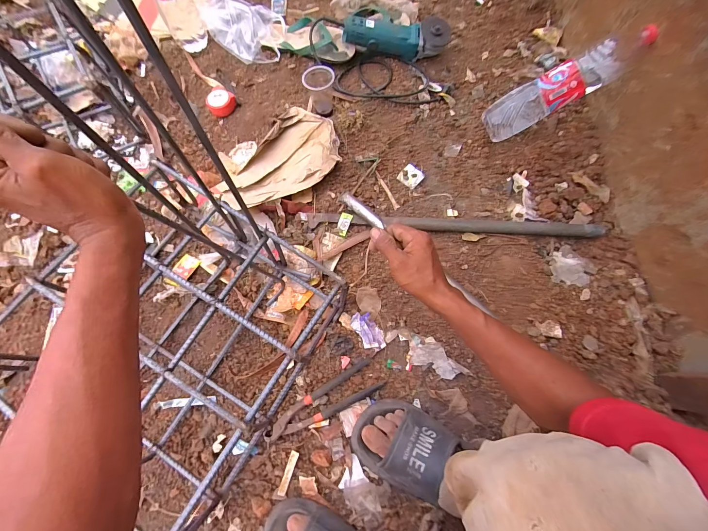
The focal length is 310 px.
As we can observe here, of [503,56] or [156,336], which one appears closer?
[156,336]

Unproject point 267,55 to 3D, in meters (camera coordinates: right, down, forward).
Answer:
(-0.227, -0.549, 0.811)

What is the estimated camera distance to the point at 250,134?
747 millimetres

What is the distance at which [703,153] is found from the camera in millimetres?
523

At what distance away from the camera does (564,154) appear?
0.735 m

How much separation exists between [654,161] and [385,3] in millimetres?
766

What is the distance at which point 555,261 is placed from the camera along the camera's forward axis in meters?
0.632

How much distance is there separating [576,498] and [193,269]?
0.659 metres

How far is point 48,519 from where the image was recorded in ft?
0.547

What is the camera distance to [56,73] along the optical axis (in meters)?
0.760

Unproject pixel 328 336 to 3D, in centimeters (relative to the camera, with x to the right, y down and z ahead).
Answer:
(-4.9, 13.5, 59.3)

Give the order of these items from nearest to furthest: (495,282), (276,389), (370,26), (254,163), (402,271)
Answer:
(402,271), (276,389), (495,282), (254,163), (370,26)

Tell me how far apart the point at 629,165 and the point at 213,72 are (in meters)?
1.003

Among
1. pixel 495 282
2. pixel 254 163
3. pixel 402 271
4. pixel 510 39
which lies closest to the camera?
pixel 402 271

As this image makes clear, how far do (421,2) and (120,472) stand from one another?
118.1cm

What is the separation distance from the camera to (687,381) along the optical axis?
20.07 inches

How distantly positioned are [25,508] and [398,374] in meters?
0.482

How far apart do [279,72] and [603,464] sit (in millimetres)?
945

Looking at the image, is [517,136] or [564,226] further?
[517,136]

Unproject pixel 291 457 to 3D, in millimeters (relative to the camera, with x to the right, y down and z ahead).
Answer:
(-105, 323, 520)

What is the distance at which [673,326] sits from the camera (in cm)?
55.2

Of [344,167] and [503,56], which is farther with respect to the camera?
[503,56]

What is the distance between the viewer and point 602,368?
0.574 meters
